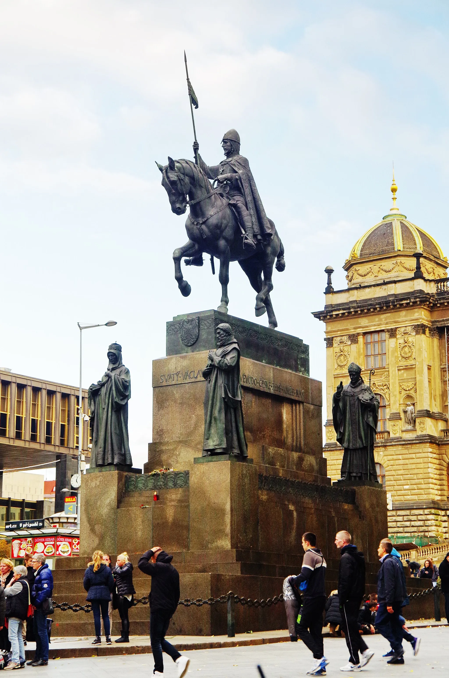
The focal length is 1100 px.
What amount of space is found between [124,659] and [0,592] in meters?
2.06

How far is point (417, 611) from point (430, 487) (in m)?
48.1

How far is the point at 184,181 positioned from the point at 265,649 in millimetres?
10316

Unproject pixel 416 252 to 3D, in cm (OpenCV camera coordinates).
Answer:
(1349, -613, 7762)

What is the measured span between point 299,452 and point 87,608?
6953 millimetres

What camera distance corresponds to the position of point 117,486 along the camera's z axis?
21.1m

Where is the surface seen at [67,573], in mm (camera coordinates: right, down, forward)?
(-2918, 4350, 20438)

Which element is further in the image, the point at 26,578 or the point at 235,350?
the point at 235,350

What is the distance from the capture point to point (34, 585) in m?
15.8

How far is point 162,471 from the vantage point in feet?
69.4

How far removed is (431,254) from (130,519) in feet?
202

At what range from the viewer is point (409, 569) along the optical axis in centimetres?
2884

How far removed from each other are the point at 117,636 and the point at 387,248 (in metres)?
62.3

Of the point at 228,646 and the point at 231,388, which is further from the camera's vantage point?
the point at 231,388

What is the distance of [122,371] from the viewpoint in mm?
22031

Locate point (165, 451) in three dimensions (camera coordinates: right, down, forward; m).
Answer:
(-1.17, 2.22, 21.81)

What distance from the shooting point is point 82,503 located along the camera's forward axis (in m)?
21.5

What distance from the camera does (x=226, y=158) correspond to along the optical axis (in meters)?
24.6

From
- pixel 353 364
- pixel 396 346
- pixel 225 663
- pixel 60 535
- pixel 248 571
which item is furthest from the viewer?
pixel 396 346

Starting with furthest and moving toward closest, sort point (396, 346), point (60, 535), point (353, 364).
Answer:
1. point (396, 346)
2. point (60, 535)
3. point (353, 364)

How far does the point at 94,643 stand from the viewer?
1716 centimetres

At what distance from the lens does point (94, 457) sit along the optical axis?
2178 cm

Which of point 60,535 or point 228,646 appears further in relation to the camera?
point 60,535
